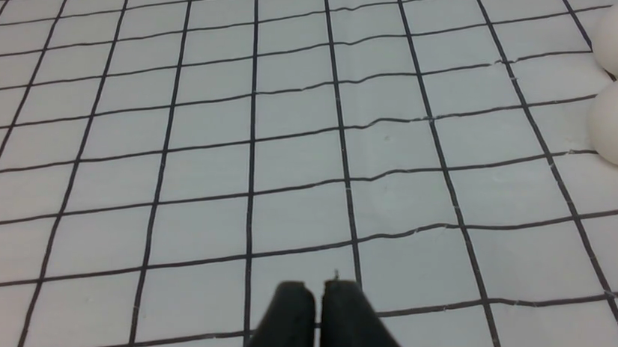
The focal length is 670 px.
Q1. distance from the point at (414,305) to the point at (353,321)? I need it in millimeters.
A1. 161 millimeters.

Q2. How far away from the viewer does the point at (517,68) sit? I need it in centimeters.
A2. 34.7 centimeters.

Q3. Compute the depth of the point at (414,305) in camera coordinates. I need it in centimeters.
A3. 25.4 centimeters.

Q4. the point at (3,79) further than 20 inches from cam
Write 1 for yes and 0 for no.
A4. 0

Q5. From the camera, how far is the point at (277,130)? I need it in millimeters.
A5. 338 millimeters.

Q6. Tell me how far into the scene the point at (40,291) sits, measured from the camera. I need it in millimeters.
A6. 282 millimeters.

